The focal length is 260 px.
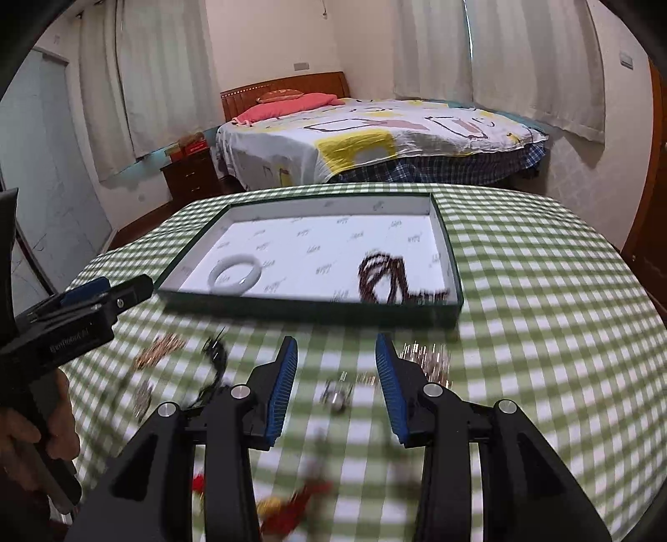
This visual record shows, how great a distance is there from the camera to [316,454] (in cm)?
14.1

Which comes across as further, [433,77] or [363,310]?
[433,77]

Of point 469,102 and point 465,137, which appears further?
point 469,102

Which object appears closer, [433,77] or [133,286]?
[133,286]

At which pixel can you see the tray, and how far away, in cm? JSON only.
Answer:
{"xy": [312, 305], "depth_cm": 20.6}

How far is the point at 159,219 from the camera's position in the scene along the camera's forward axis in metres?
1.928

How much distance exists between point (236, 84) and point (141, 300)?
2.643 m

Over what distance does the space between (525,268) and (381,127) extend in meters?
0.564

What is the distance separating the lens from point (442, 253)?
10.14 inches

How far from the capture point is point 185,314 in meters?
0.257

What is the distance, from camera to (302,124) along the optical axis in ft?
2.680

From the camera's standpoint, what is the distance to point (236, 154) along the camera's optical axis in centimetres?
135.0

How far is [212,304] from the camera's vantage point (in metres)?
0.234

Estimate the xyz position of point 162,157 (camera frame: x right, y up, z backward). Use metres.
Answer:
(-1.633, 1.142, -1.779)

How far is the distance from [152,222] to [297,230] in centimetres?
234.9

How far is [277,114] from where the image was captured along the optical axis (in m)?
1.683

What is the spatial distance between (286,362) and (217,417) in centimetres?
4.1

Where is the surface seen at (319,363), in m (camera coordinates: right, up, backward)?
(-0.014, -0.067, -0.197)
